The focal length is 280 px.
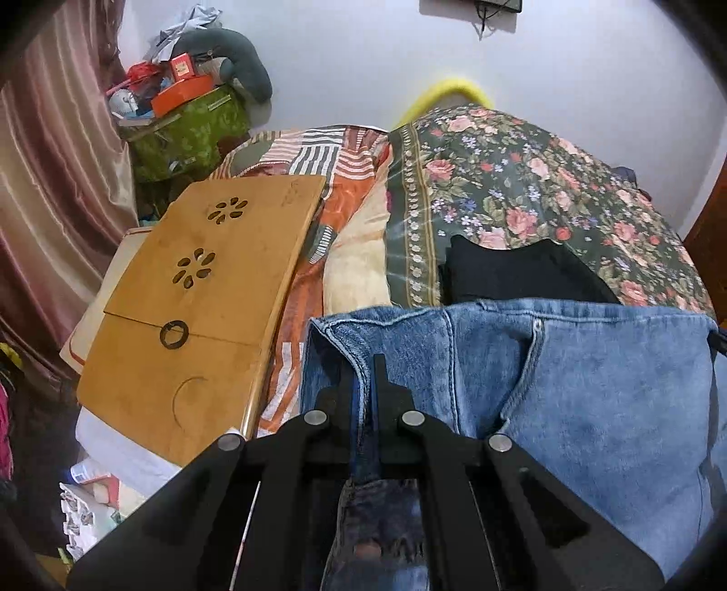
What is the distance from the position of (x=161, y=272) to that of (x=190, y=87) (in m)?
0.898

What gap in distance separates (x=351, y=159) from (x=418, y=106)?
0.734 meters

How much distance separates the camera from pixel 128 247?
0.649 metres

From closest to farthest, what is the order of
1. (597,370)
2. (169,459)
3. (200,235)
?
(597,370) → (169,459) → (200,235)

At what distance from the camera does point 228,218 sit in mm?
432

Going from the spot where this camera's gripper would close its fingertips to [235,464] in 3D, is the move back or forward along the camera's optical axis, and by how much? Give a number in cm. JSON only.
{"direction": "back", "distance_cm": 7.5}

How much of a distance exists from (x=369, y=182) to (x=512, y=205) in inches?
13.49

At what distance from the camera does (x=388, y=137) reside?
0.612 m

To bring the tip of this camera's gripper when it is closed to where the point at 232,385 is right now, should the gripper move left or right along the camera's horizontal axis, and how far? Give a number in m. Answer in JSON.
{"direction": "left", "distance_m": 0.146}

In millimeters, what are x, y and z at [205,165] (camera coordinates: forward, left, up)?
(936, 664, 535)

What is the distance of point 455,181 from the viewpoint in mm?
396

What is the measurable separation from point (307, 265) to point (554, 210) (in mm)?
419

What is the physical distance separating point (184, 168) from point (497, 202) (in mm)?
1204

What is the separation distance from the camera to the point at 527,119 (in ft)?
3.275

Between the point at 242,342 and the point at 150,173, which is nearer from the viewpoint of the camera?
the point at 242,342

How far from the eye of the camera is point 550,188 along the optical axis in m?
0.380

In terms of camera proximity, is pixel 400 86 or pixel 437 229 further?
pixel 400 86

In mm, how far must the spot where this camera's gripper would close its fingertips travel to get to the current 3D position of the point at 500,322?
110

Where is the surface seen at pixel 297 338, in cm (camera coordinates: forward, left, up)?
(34.4, 8.5, -5.5)

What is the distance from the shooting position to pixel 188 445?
0.227 m

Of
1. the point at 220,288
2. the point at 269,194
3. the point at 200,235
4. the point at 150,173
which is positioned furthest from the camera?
the point at 150,173

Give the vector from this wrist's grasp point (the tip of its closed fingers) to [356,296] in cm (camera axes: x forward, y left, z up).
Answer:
(17.4, 0.9, 3.3)

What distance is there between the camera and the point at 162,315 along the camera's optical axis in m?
0.319

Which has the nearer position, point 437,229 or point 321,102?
point 437,229

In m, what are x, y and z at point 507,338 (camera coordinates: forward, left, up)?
(0.176, -0.099, -0.031)

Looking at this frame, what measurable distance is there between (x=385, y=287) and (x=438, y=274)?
0.223 feet

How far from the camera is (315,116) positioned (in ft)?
3.805
